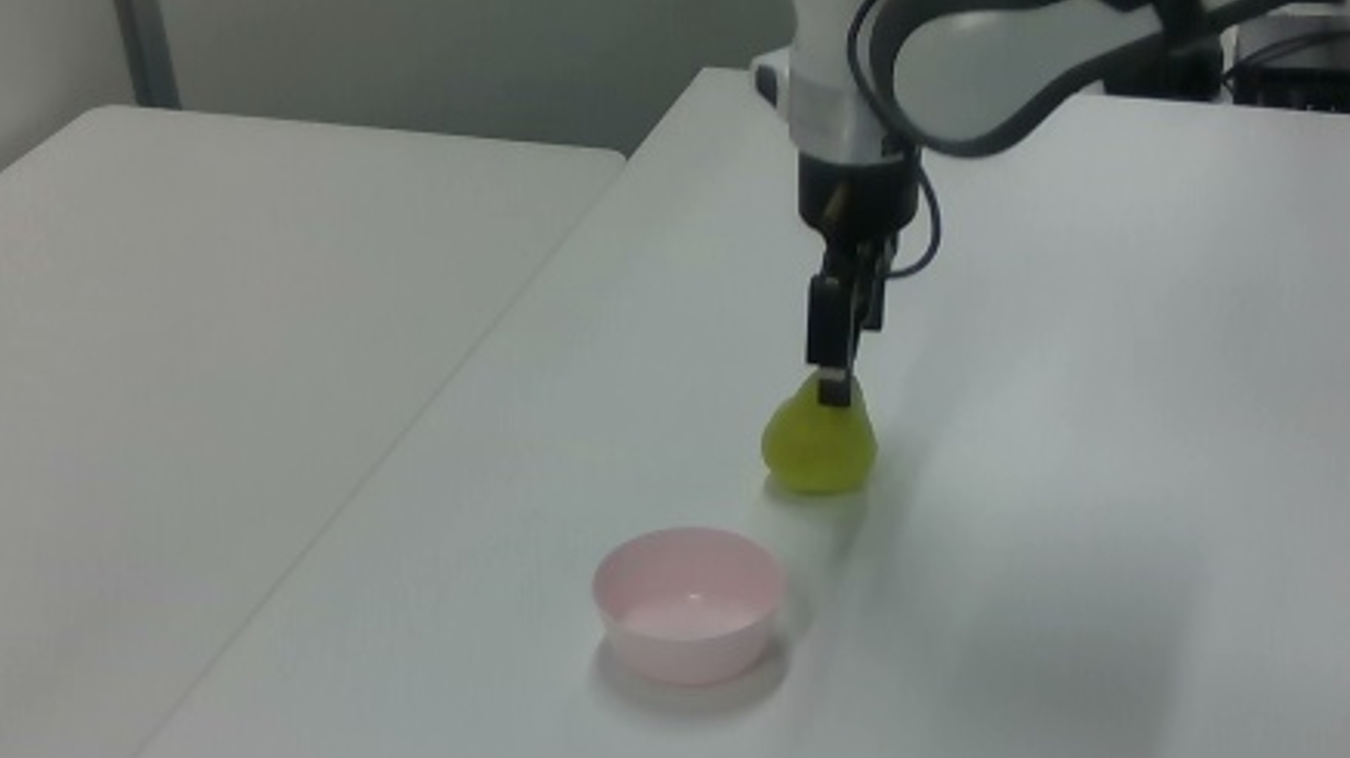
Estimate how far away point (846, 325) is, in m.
1.15
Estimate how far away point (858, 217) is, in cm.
113.6
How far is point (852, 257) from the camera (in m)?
1.15
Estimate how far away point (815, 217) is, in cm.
115.1
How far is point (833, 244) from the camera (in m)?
1.15
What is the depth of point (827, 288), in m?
1.14
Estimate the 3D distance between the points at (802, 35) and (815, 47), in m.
0.01
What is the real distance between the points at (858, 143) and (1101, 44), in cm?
19.6
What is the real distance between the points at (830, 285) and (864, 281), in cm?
4.8
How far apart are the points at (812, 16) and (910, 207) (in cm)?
14.1
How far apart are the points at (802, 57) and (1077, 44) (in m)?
0.20
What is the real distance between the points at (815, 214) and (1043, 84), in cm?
22.5
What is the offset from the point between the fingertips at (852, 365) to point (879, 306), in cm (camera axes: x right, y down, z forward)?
2.1, -4.1, 1.6
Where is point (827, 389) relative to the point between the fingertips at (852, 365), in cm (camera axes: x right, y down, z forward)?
-2.3, 2.1, -5.0
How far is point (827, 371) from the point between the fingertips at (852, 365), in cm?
6.4
